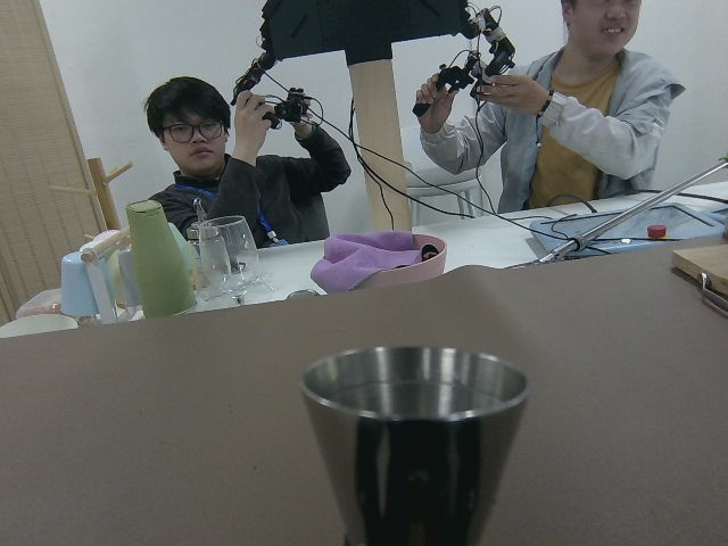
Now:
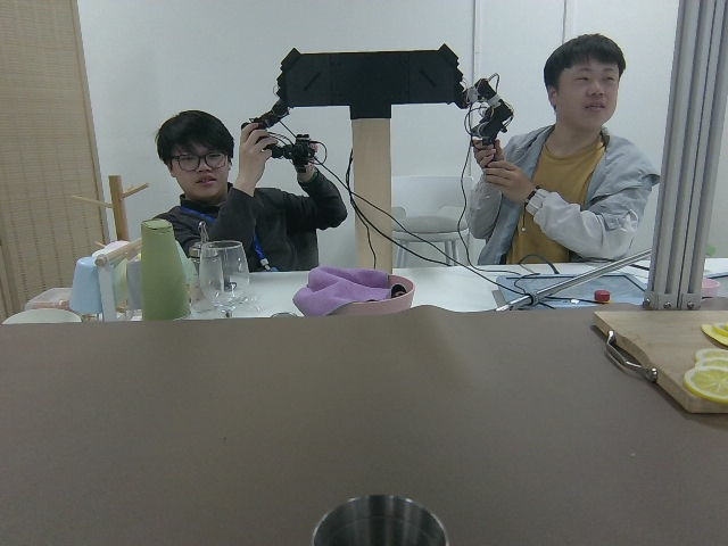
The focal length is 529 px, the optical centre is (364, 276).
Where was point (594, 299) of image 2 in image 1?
[648, 236]
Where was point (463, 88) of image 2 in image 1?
[469, 14]
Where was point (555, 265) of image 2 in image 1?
[591, 203]
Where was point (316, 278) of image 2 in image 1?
[334, 247]
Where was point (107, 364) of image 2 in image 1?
[104, 379]
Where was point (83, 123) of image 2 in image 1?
[60, 109]
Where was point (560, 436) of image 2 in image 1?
[689, 419]
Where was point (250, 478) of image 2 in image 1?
[296, 525]
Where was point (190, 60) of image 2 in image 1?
[164, 28]
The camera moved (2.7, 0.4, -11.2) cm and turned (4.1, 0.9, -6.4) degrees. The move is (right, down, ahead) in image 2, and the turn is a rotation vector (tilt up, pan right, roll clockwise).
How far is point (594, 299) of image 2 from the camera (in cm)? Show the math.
In image 1: (648, 236)
Lens distortion: small
Without the rotation = (648, 236) rotated by (-4.1, -0.9, 6.4) degrees = (638, 305)
Shift in x = 638 - 594 = 44 px
Pixels from centre = 638 - 364 = 274 px
Depth = (focal length × move right - pixels from centre × move ahead) / shift = (529 × 2.7 - 274 × (-11.2)) / 44 = (1428.3 - (-3068.8)) / 44 = 4497.1 / 44 = 102.2 cm
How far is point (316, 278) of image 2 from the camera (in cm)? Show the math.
In image 1: (334, 247)
Lens distortion: small
Without the rotation = (334, 247) rotated by (-4.1, -0.9, 6.4) degrees = (327, 281)
Shift in x = 327 - 316 = 11 px
Pixels from centre = 327 - 364 = -37 px
Depth = (focal length × move right - pixels from centre × move ahead) / shift = (529 × 2.7 - (-37) × (-11.2)) / 11 = (1428.3 - 414.4) / 11 = 1013.9 / 11 = 92.2 cm
